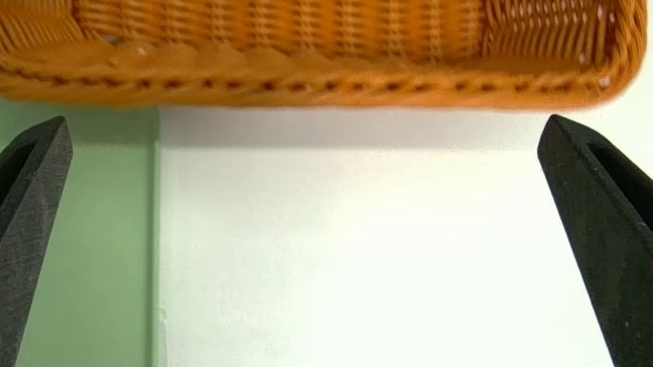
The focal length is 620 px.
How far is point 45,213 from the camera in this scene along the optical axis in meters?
0.10

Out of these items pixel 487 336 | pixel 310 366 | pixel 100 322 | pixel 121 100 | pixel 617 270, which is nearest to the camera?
pixel 617 270

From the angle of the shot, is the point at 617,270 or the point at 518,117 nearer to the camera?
the point at 617,270

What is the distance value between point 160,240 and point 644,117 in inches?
11.32

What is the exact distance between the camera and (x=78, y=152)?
0.31m

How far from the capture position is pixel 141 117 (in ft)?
1.04

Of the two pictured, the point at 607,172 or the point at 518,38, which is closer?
the point at 607,172

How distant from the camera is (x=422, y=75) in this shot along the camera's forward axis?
0.835 feet

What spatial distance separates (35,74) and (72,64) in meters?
0.01

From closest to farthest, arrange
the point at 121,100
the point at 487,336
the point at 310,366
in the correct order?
the point at 121,100, the point at 310,366, the point at 487,336

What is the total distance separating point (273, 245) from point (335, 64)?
3.94 inches

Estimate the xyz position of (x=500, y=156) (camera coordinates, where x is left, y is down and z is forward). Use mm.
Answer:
(-96, -15, 361)

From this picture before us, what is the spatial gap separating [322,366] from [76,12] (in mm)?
224

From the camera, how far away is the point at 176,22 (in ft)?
1.01

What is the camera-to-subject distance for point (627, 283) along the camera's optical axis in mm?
95

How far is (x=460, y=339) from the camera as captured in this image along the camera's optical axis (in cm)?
34.7

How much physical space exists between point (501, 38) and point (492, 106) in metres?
0.09

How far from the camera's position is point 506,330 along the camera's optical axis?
0.35 metres

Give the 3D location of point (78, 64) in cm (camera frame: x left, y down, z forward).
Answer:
(9.7, -4.7, 23.0)

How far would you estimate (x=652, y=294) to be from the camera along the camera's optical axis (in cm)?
8.8

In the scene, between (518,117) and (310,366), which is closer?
(310,366)

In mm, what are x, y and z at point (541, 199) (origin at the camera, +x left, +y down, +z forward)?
(-119, 9, 364)

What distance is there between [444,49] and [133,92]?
17.8cm
